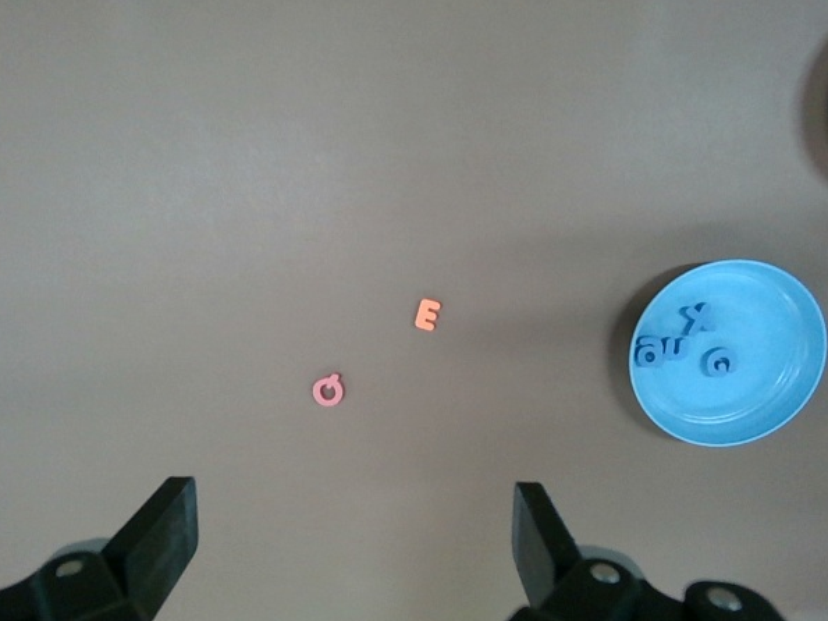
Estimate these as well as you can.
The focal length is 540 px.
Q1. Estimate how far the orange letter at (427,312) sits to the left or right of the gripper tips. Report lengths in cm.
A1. right 5.0

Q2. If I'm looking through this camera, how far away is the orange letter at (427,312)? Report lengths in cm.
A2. 57.4

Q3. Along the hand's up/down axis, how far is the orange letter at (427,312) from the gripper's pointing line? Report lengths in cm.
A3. up 1.7

